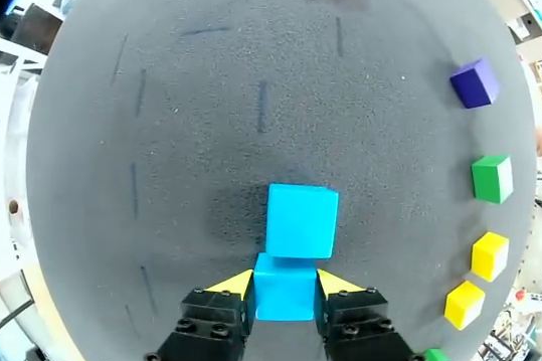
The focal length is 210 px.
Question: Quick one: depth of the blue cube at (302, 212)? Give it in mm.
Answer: The camera is 89 millimeters from the blue cube at (302, 212).

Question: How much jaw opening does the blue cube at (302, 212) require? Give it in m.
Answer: I'd say 0.030 meters.

